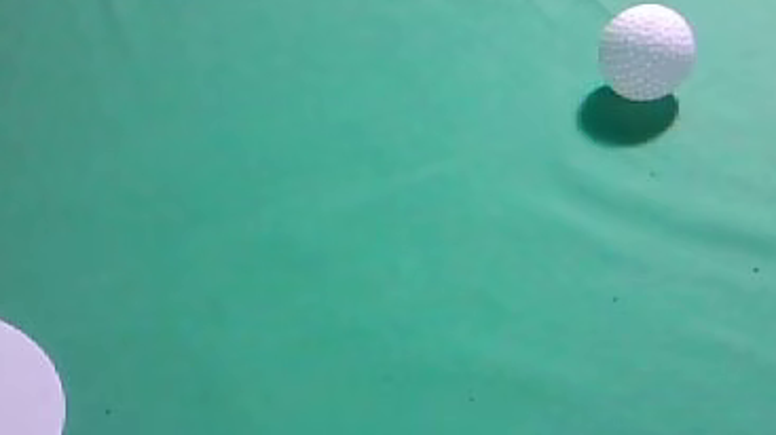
Find the true width of the ball. Answer: About 1.5 in.
Range to the ball? Answer: About 17.1 in.
